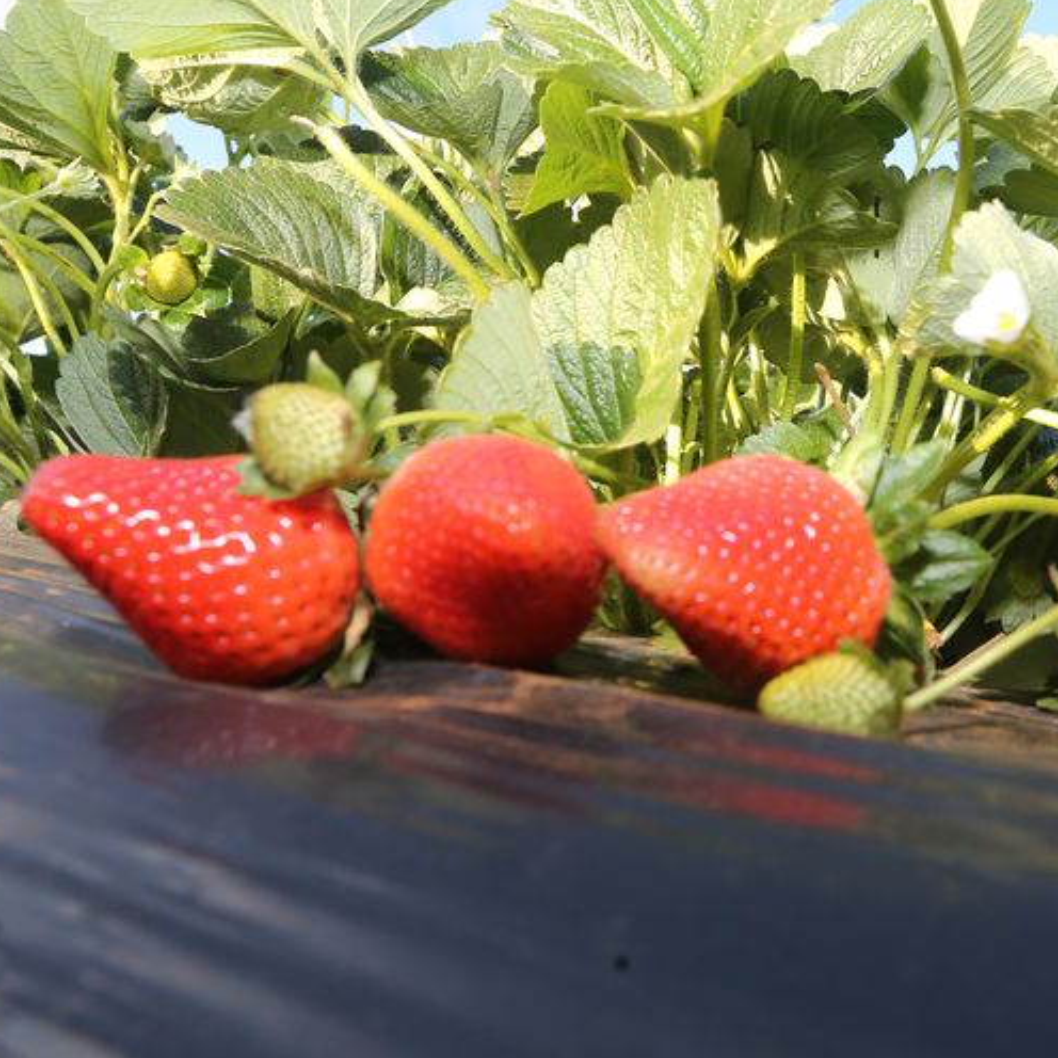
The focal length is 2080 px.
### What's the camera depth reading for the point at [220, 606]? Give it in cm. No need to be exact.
I'd estimate 27 cm.

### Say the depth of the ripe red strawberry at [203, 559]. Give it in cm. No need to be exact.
Estimated at 27 cm.

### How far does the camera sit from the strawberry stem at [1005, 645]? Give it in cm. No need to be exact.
Close to 28 cm.

